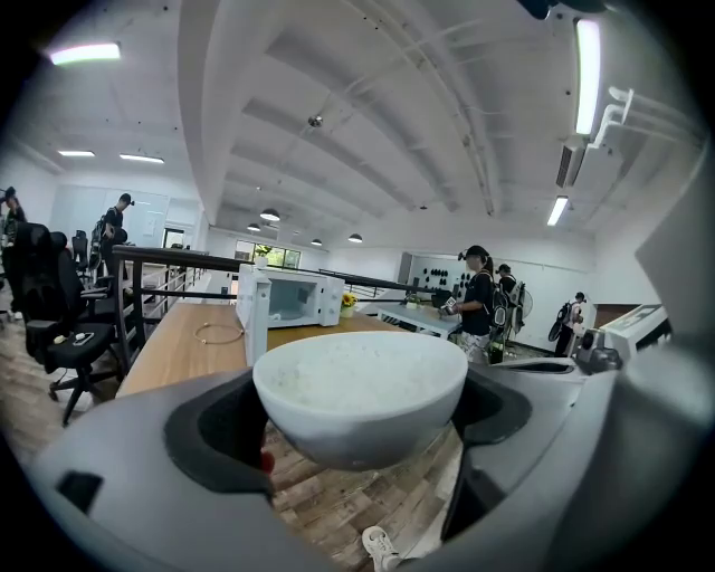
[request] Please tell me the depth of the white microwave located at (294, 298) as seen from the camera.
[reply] 952 mm
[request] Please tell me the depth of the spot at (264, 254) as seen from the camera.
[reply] 685 mm
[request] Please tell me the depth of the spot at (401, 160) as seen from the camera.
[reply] 3164 mm
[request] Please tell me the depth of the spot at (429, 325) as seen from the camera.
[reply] 1372 mm
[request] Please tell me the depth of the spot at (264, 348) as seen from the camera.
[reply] 305 mm
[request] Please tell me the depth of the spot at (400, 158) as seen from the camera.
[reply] 3108 mm
